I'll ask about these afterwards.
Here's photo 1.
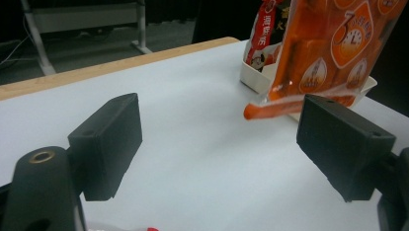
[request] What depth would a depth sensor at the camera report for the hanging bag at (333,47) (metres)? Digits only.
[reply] 0.206
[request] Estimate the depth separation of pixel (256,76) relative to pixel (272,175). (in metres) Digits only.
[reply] 0.136
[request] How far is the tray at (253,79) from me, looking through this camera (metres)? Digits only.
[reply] 0.454
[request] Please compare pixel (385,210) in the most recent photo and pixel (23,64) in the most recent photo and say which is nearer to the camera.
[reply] pixel (385,210) in the most recent photo
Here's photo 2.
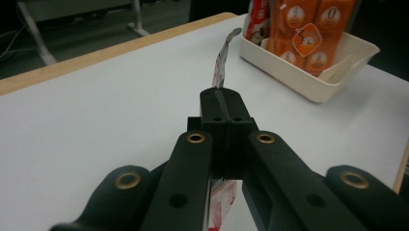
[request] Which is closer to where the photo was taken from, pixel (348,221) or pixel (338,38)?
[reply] pixel (348,221)
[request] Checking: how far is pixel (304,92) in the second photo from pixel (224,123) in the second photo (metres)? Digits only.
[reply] 0.357
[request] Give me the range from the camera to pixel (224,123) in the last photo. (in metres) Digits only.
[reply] 0.088
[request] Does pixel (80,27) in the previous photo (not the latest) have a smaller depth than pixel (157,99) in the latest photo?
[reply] no
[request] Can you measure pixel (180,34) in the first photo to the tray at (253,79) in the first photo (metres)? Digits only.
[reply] 2.082
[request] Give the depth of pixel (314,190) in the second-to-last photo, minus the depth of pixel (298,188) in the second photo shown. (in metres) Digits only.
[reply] 0.246
